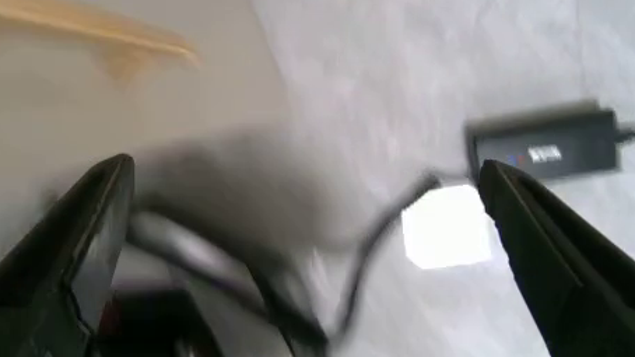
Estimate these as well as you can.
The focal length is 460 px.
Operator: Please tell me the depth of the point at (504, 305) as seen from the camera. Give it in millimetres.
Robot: about 738 mm
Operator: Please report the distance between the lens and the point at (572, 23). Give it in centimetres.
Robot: about 64.6 cm
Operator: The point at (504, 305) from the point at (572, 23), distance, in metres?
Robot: about 0.421 m
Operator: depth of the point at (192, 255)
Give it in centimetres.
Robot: about 60.2 cm
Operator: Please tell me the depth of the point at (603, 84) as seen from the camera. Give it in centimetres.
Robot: about 67.3 cm
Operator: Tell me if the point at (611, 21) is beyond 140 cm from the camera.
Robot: no
